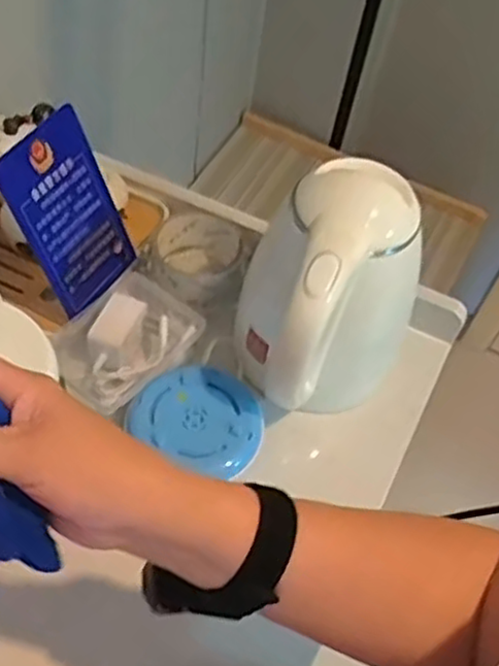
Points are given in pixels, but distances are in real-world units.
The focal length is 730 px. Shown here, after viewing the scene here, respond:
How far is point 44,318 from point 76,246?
7.0cm

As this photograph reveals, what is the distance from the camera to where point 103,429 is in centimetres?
32.8

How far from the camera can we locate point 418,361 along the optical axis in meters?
0.737

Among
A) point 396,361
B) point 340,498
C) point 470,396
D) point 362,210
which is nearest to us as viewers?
point 362,210

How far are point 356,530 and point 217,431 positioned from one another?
0.728ft

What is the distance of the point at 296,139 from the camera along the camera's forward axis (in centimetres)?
140.9

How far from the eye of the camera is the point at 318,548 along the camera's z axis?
0.367m

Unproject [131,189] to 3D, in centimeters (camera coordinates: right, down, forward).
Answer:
(-11.8, -13.8, 75.3)

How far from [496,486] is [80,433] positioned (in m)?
1.737

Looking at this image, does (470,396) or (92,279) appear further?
(470,396)

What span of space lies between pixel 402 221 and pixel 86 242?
0.878 ft

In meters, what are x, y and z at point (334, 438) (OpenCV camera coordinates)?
(0.095, 0.121, 0.822)

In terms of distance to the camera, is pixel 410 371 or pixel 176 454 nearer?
pixel 176 454

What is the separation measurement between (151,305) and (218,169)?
0.790 meters

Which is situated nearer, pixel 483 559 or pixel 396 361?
pixel 483 559

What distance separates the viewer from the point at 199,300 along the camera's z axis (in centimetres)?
66.9

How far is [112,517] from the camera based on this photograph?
31.7cm

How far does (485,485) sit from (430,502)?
16.4 cm

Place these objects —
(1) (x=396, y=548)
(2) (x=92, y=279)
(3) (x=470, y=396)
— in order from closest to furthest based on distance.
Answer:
(1) (x=396, y=548)
(2) (x=92, y=279)
(3) (x=470, y=396)

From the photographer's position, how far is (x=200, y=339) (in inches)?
26.10

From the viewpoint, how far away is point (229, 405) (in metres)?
0.592

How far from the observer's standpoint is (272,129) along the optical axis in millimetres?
1405

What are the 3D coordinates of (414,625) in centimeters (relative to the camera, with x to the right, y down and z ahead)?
(8.4, 14.8, 35.7)
